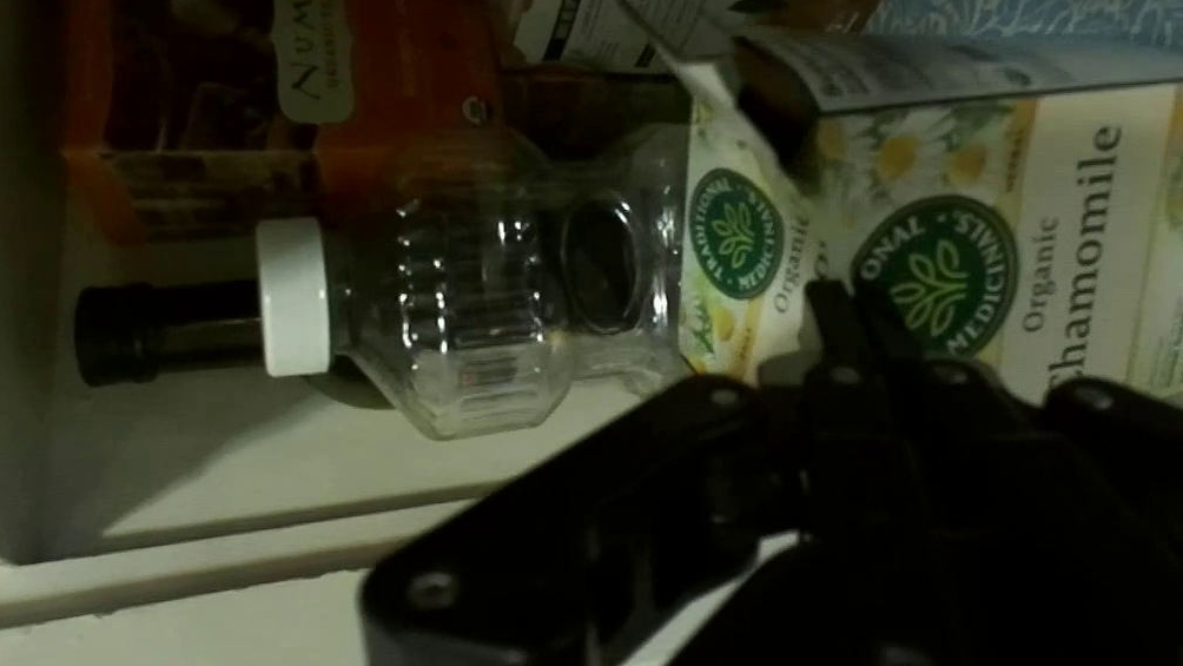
Which object, the white cap or the orange Numi box, has more distance to the camera? orange Numi box
How far is the chamomile tea carton from me, looking through this camera, in centimeters? Round it. Just the number. 18
Kindly provide the distance between the orange Numi box at (276, 72) and the white cap at (295, 296). (Unit: centimeters) Round it. Just the number. 11
I need the length of the white cap. (Unit: centimeters) Round it. Just the number. 4
